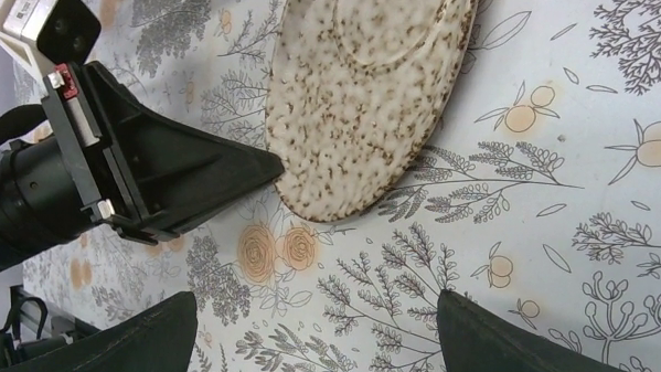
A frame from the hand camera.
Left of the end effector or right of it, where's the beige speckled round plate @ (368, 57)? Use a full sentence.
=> In this image, the beige speckled round plate @ (368, 57) sits on the gripper's right.
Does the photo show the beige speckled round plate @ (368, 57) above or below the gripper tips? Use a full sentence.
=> The beige speckled round plate @ (368, 57) appears above the gripper tips in the photo.
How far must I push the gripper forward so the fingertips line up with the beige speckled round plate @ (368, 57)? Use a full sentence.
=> In the gripper's forward direction, the gap from the tips to the beige speckled round plate @ (368, 57) measures 126 millimeters.
